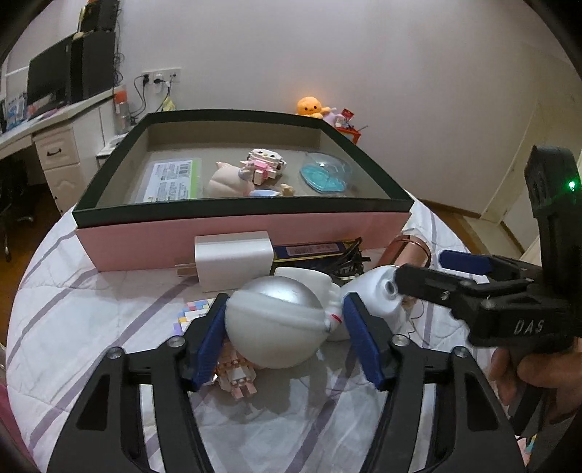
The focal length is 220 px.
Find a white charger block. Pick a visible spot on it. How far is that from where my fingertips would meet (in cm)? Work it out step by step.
Where the fingertips would meet: pixel (285, 297), depth ≈ 13.1 cm
White charger block: pixel (232, 258), depth ≈ 13.2 cm
Ahead = object depth − fingertip depth = 13.2 − 13.1 = 0.1 cm
Right of the fingertips ≈ -3.2 cm
Down from the fingertips ≈ -2.3 cm
Straight-line distance = √(ahead² + right² + down²) = √(0.1² + (-3.2)² + (-2.3)²) = 3.9 cm
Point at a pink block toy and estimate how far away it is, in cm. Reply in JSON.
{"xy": [236, 370], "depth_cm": 9.9}
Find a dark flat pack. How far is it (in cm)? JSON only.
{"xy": [313, 250], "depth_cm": 17.2}
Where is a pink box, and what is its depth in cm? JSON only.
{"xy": [145, 239], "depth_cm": 12.7}
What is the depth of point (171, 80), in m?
0.897
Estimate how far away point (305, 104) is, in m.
1.029
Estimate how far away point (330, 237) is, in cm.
18.0
